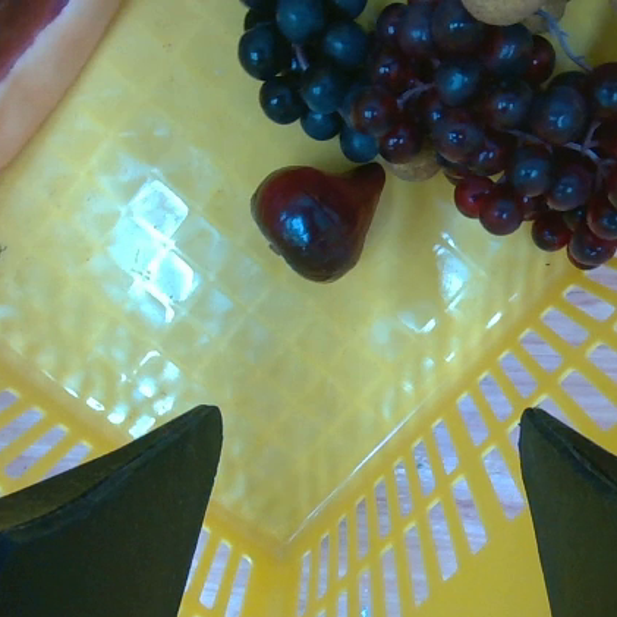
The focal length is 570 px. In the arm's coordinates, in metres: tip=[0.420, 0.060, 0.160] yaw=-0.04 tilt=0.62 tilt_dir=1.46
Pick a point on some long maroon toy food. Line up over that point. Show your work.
Long maroon toy food: at (5, 57)
Going straight down, the gripper lands at: (364, 319)
Error right in the picture ≈ -0.133 m
Error up in the picture ≈ 0.107 m
Picture right, in the arm's axes = (cos(yaw), sin(yaw)) = (cos(-0.04), sin(-0.04)) = (0.999, -0.040)
Picture up, in the arm's axes = (-sin(yaw), cos(yaw)) = (0.040, 0.999)
Move = error right × picture right + error up × picture up = -0.133 × (0.999, -0.040) + 0.107 × (0.040, 0.999) = (-0.129, 0.112) m
New position = tip + move = (0.420, 0.060) + (-0.129, 0.112) = (0.291, 0.172) m
Distance to move = √((-0.129)² + 0.112²) = 0.171 m
Lined up before moving (within 0.02 m)? 0.171 ≥ 0.02, so no
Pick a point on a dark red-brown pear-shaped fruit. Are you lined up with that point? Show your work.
Dark red-brown pear-shaped fruit: at (314, 213)
Going straight down, the gripper lands at: (364, 319)
Error right in the picture ≈ -0.020 m
Error up in the picture ≈ 0.051 m
Picture right, in the arm's axes = (cos(yaw), sin(yaw)) = (cos(-0.04), sin(-0.04)) = (0.999, -0.040)
Picture up, in the arm's axes = (-sin(yaw), cos(yaw)) = (0.040, 0.999)
Move = error right × picture right + error up × picture up = -0.020 × (0.999, -0.040) + 0.051 × (0.040, 0.999) = (-0.018, 0.052) m
New position = tip + move = (0.420, 0.060) + (-0.018, 0.052) = (0.402, 0.112) m
Distance to move = √((-0.018)² + 0.052²) = 0.055 m
Lined up (within 0.02 m)? 0.055 ≥ 0.02, so no
